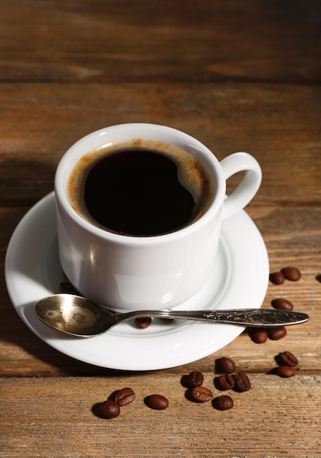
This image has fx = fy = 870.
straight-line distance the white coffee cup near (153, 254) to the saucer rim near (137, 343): 4.6 centimeters
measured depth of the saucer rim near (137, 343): 41.0 centimeters
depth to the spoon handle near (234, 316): 42.2 centimeters
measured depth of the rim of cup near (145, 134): 44.2 centimeters
